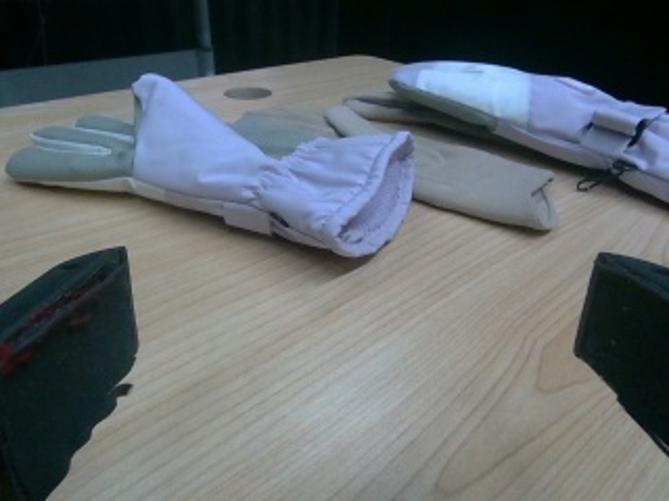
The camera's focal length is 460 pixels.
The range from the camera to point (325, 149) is 251 millimeters.
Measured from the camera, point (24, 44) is 1103 millimeters away.
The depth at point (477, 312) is 201 millimeters.
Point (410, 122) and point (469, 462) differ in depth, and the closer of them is point (469, 462).
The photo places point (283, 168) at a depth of 233 millimeters.
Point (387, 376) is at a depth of 168 millimeters.
